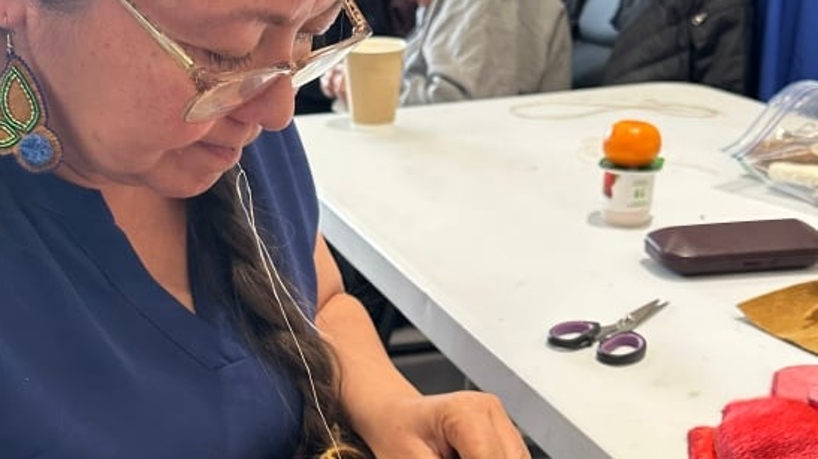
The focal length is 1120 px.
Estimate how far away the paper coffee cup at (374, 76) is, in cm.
155.9
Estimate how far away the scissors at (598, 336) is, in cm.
88.3
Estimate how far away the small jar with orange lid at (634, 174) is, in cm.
112.8
